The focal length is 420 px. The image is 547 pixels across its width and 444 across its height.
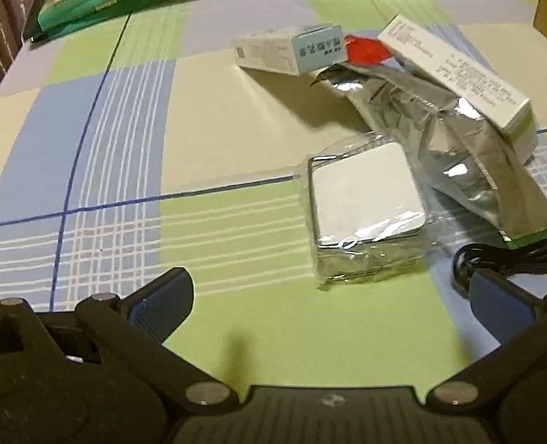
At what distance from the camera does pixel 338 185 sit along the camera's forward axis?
0.228 m

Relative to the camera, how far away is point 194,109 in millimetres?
323

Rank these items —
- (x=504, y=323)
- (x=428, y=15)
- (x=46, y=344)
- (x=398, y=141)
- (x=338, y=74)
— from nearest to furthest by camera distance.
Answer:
(x=46, y=344) → (x=504, y=323) → (x=398, y=141) → (x=338, y=74) → (x=428, y=15)

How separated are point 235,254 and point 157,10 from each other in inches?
13.99

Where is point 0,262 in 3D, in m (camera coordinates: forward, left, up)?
(0.248, 0.189, -0.033)

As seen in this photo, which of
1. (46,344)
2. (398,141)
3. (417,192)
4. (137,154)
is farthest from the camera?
(137,154)

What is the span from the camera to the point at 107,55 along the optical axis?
39.1 cm

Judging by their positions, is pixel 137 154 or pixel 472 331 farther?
pixel 137 154

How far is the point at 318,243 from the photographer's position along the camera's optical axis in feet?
0.692

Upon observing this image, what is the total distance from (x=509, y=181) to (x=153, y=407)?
203 mm

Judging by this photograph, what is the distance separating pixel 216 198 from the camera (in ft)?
0.878

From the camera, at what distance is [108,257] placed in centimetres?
24.7

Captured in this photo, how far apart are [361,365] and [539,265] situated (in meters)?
0.119

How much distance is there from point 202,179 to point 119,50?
217 mm

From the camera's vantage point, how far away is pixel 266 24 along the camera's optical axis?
0.401m

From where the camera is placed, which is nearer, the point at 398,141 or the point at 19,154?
the point at 398,141

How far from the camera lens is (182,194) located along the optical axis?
0.272m

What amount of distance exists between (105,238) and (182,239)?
2.06 inches

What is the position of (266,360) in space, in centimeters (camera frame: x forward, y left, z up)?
(20.2, 0.5, -6.8)

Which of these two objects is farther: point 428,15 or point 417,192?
point 428,15

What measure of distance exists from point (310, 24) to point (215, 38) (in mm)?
98

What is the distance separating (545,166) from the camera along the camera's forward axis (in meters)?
0.258

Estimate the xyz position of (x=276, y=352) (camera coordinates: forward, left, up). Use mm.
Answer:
(204, 0, -65)
